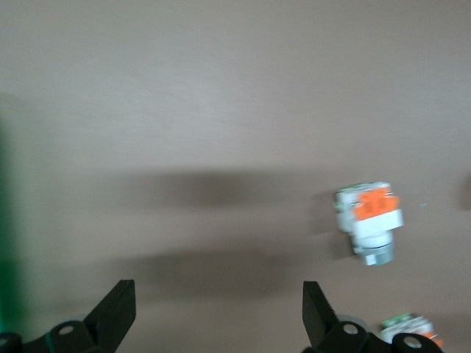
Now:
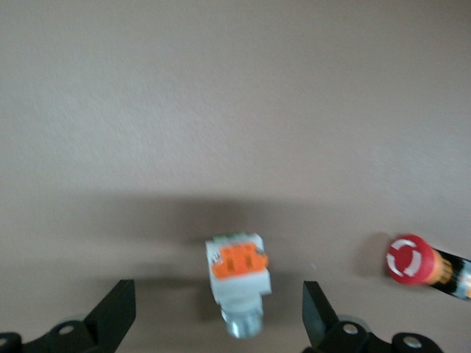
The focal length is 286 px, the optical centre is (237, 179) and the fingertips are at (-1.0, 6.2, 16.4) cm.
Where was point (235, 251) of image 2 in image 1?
[371, 195]
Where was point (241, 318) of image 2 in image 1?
[377, 251]
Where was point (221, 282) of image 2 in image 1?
[361, 222]
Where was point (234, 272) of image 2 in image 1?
[372, 213]
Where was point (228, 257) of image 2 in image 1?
[366, 201]
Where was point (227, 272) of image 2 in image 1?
[366, 213]
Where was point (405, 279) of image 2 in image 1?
out of view
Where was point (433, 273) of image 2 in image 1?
out of view
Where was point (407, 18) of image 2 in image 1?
out of view
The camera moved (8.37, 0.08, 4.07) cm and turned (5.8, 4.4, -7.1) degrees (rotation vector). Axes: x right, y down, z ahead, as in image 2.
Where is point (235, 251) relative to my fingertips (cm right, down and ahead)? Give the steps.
In image 1: (371, 195)
Lens distortion: small
Without the rotation = (371, 195) rotated by (-5.8, -4.4, 7.1) degrees = (342, 238)
Shift in x = 342 − 235 = 107 px
Pixels from centre = 342 − 237 = 105 px
Depth = (focal length × move right − pixels from centre × move ahead) ÷ shift = (286 × 8.37 − 105 × 4.07) ÷ 107 = (2393.82 − 427.35) ÷ 107 = 1966.47 ÷ 107 = 18.4 cm
Right of the camera = (x − centre x) × depth ÷ focal length = (235 − 237) × 18.4 ÷ 286 = -0.1 cm
Down from the camera = (y − centre y) × depth ÷ focal length = (251 − 179) × 18.4 ÷ 286 = 4.6 cm
Offset = (right, down, depth) − fingertips = (-0.1, 4.6, 18.4) − (-1.0, 6.2, 16.4) = (0.9, -1.6, 2.0) cm
Between the fingers? no
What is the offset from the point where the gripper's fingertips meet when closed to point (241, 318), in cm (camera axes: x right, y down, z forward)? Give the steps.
In image 1: (377, 251)
Lens distortion: small
Without the rotation = (377, 251) rotated by (-5.8, -4.4, 7.1) degrees = (343, 295)
Shift in x = 343 − 241 = 102 px
Pixels from centre = 343 − 237 = 106 px
Depth = (focal length × move right − pixels from centre × move ahead) ÷ shift = (286 × 8.37 − 106 × 4.07) ÷ 102 = (2393.82 − 431.42) ÷ 102 = 1962.4 ÷ 102 = 19.2 cm
Right of the camera = (x − centre x) × depth ÷ focal length = (241 − 237) × 19.2 ÷ 286 = 0.3 cm
Down from the camera = (y − centre y) × depth ÷ focal length = (318 − 179) × 19.2 ÷ 286 = 9.3 cm
Offset = (right, down, depth) − fingertips = (0.3, 9.3, 19.2) − (-1.0, 6.2, 16.4) = (1.3, 3.1, 2.8) cm
Between the fingers? no
